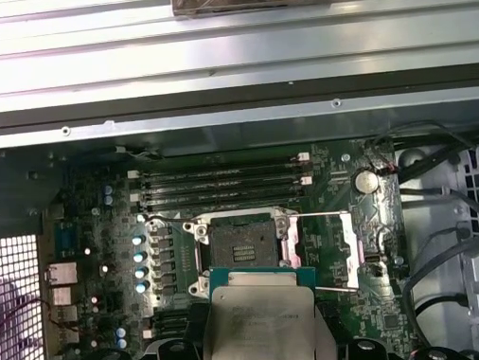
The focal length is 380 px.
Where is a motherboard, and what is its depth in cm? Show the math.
Pixel: (141, 227)
Edges: (52, 259), (404, 247)
Size in pixels = sqrt((404 - 52)^2 + (259 - 247)^2) = 352 px
True size ≈ 30.4 cm
Depth = focal length * true size / size in pixels = 380 * 30.4 / 352 = 32.8 cm
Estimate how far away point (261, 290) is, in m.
0.16
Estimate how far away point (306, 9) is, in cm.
37.1
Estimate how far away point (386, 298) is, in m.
0.33
